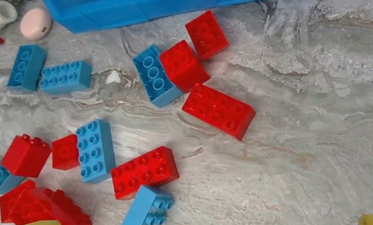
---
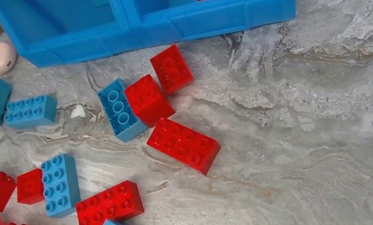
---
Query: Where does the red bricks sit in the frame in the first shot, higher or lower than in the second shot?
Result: higher
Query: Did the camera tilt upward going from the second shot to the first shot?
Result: no
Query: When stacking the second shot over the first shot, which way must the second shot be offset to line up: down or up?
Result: up
